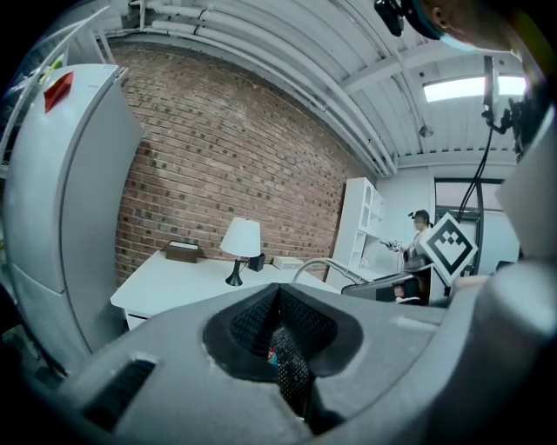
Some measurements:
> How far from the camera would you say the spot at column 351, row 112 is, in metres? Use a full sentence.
The range from the camera to the spot at column 351, row 112 is 1.236 metres.
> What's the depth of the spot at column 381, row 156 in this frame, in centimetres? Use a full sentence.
The depth of the spot at column 381, row 156 is 176.1 centimetres.
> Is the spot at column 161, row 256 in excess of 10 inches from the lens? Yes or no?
yes
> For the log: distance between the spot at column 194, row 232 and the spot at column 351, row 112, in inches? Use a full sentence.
A straight line from the spot at column 194, row 232 to the spot at column 351, row 112 would be 83.0 inches long.
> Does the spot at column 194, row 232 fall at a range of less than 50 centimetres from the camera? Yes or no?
no
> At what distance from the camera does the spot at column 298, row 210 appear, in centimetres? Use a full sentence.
Relative to the camera, the spot at column 298, row 210 sits at a depth of 131.9 centimetres.
